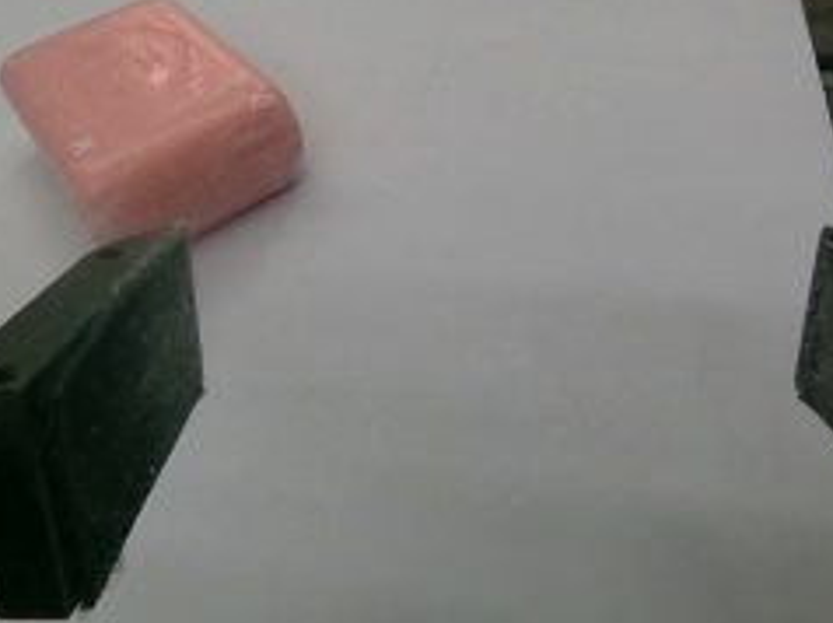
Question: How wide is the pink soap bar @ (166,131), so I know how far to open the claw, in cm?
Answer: 4.8cm

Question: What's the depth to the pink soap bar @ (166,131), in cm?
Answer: 16.7cm

